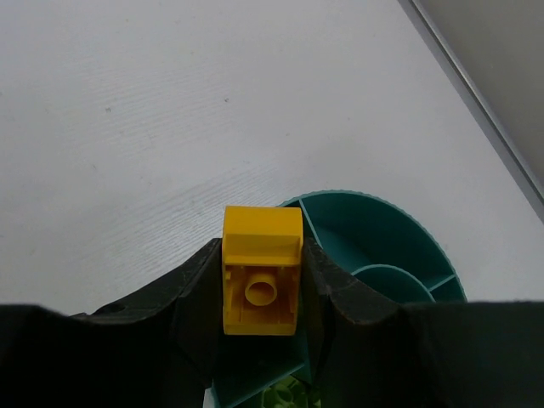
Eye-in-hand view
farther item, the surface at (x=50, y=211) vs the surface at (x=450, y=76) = The surface at (x=450, y=76)
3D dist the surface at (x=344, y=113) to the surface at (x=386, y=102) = 5.4 cm
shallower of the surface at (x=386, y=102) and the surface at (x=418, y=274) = The surface at (x=418, y=274)
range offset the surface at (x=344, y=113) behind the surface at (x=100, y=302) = 10.4 cm
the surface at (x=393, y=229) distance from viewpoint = 20.2 cm
